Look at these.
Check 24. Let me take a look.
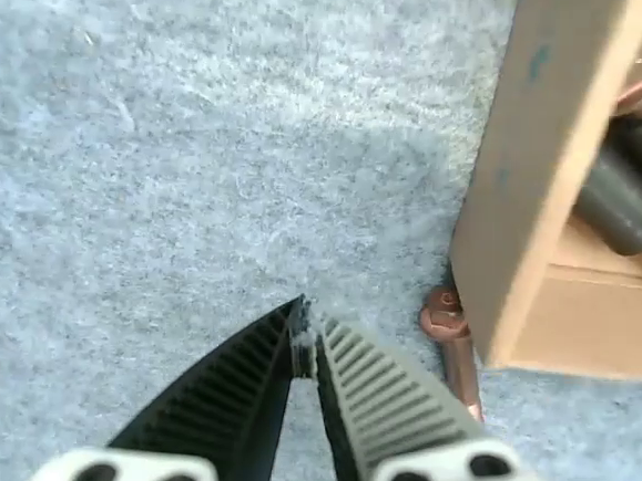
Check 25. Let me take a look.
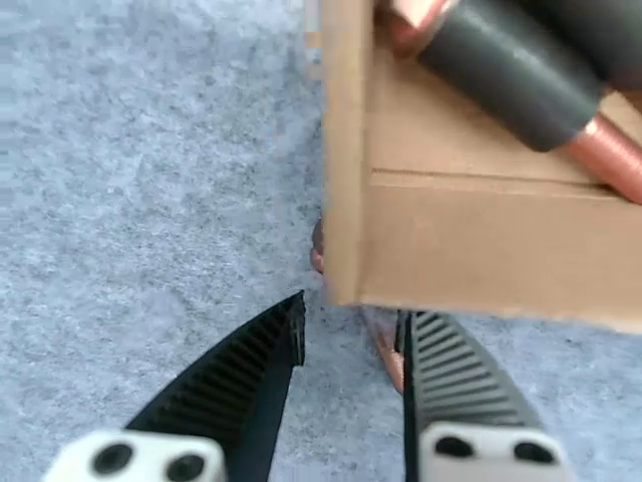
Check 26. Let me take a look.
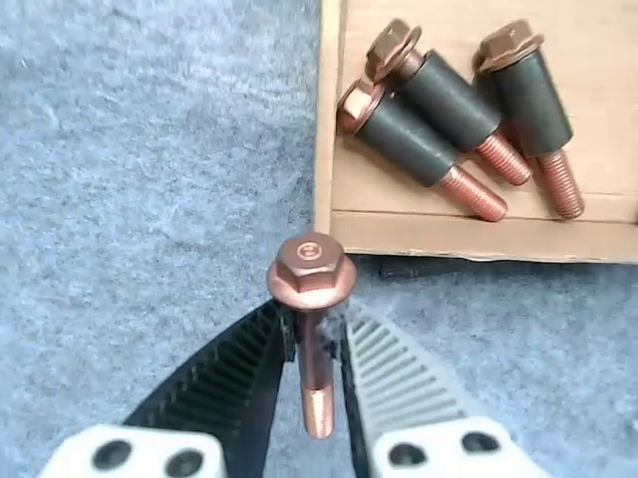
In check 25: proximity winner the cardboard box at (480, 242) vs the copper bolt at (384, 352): the cardboard box
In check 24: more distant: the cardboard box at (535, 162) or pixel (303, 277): pixel (303, 277)
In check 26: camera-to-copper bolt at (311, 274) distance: 106 mm
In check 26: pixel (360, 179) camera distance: 173 mm
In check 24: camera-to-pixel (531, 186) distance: 97 mm
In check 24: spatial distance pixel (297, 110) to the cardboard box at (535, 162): 66 mm
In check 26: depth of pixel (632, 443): 214 mm
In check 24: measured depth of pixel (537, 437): 192 mm
